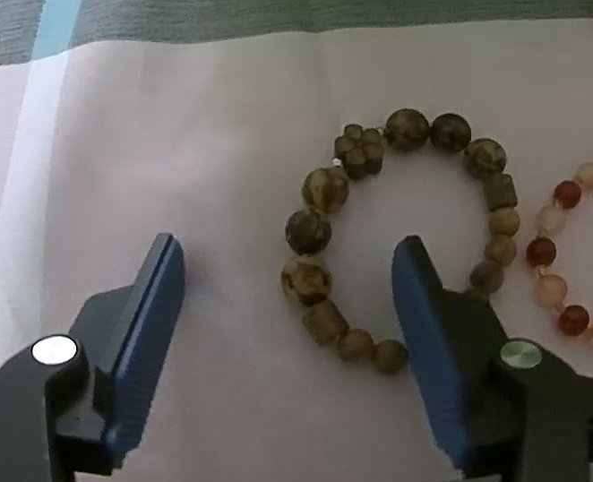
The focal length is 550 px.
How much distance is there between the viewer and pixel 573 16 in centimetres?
16.8

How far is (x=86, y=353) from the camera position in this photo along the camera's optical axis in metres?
0.083

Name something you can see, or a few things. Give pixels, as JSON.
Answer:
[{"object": "brown bead bracelet", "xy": [491, 167]}]

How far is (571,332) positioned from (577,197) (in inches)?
1.50

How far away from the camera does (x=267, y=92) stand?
5.98 inches

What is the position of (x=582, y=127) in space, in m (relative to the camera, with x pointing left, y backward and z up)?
(-0.088, -0.150, 0.030)

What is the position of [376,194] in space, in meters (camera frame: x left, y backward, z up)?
(-0.021, -0.141, 0.012)

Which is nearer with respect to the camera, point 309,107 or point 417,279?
point 417,279

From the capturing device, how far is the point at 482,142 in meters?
0.139

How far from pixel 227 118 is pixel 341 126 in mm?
32

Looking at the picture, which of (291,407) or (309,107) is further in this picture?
(309,107)

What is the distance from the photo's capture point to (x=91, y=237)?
0.439ft

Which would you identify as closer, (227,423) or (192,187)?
(227,423)

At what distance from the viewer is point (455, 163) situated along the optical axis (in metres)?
0.145

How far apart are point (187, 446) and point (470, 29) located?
148mm

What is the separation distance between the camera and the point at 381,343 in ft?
0.409

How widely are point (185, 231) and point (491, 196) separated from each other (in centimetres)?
7.9

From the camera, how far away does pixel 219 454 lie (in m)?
0.116
